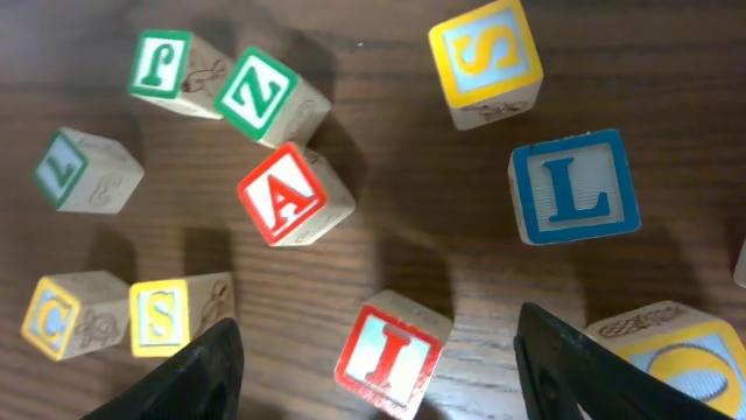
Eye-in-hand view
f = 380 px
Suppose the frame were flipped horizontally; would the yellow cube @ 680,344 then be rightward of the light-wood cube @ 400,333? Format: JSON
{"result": "no"}

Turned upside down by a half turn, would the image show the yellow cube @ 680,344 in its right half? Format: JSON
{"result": "no"}

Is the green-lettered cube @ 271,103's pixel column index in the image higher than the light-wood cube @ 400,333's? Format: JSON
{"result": "no"}

